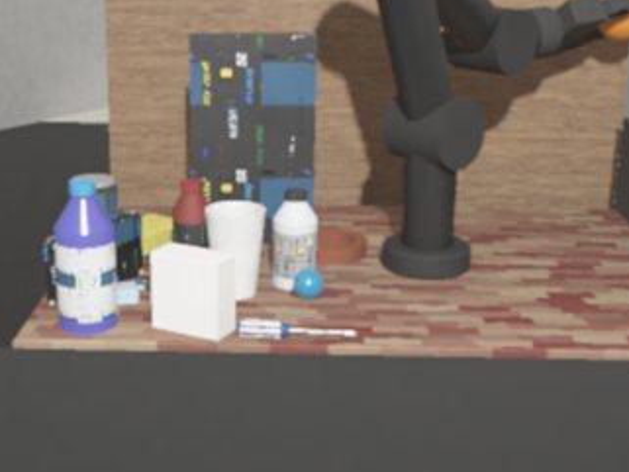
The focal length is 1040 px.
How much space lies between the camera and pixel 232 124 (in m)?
1.522

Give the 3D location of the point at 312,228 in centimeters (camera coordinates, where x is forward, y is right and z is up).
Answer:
(137.1, -0.3, 1.0)

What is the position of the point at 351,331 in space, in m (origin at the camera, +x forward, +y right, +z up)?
(1.217, 0.043, -0.112)

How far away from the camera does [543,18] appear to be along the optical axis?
1560 mm

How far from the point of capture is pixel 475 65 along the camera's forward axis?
1544mm

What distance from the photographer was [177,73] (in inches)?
71.43

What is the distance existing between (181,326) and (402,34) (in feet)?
1.528

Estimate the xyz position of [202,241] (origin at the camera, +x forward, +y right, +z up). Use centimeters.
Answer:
(141.0, -15.2, -0.8)

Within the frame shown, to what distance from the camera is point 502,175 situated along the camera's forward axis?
6.149ft

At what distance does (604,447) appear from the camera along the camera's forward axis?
873 mm

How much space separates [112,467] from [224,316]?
1.188 feet

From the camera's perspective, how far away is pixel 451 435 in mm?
868

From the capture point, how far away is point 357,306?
1.331 m

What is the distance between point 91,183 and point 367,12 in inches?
29.93

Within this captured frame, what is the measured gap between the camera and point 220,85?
1.504m
